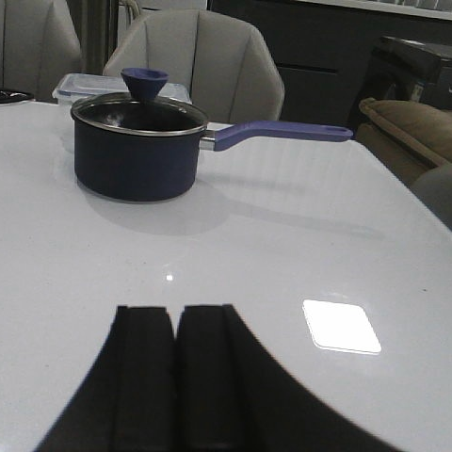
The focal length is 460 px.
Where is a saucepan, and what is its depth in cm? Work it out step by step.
Location: (141, 138)
Edge pixels: (74, 134), (351, 134)
Apparent size = 351 - 74 = 277 px
Actual size ~ 33.9 cm
Distance = focal length * actual size / apparent size = 460 * 33.9 / 277 = 56.3 cm
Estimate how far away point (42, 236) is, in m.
0.502
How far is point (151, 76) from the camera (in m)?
0.567
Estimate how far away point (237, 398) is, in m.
0.086
